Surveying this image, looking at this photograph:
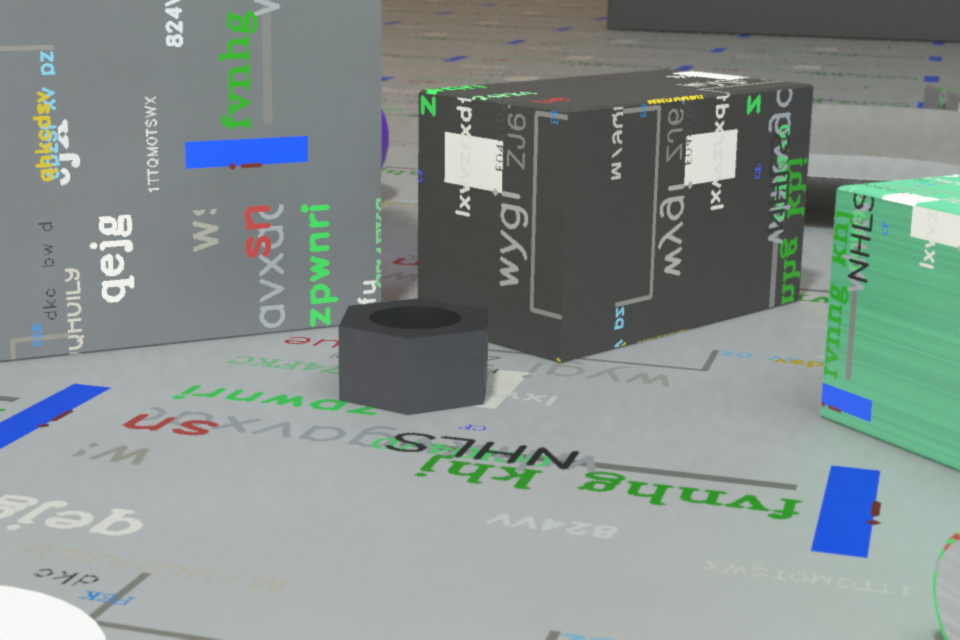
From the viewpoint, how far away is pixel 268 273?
0.480 metres

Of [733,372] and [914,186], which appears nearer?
[914,186]

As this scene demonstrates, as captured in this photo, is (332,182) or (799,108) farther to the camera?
(799,108)

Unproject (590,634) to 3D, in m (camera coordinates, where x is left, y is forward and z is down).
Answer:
(-0.020, 0.287, 0.057)

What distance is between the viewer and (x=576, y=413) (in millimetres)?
413

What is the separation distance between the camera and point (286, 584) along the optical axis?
1.003 ft

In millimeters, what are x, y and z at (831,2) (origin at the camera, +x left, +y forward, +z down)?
(-372, 1683, -336)

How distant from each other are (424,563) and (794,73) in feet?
3.495

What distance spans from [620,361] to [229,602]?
191 millimetres

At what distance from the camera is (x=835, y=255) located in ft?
1.315

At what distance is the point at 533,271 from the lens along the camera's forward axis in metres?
0.460

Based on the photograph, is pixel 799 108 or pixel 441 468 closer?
pixel 441 468

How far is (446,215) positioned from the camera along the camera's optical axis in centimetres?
48.3

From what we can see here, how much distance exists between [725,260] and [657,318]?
3.5cm

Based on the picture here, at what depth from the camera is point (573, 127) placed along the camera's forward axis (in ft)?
1.452

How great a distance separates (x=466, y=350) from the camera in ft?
1.354
